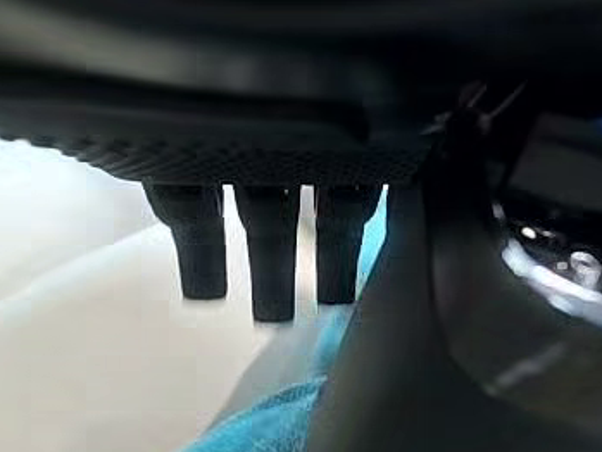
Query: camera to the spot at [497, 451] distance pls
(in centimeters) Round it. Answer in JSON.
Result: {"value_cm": 7}
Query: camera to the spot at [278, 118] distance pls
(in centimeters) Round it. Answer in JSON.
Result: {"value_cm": 7}
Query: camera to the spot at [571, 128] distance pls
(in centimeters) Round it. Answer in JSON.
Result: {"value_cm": 6}
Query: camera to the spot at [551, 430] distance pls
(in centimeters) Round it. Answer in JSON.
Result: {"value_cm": 6}
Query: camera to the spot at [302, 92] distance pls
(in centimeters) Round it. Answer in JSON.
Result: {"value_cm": 6}
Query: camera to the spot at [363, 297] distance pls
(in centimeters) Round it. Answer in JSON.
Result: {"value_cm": 9}
